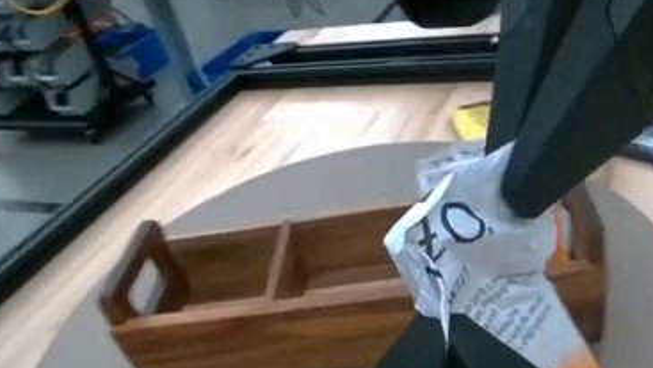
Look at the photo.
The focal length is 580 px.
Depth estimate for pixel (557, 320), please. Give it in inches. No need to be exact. 4
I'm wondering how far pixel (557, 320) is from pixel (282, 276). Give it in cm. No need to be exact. 20
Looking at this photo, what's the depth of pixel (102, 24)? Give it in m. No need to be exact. 3.08
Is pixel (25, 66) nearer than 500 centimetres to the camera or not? Yes
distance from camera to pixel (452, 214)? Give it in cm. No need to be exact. 11
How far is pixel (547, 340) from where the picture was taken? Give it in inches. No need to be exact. 4
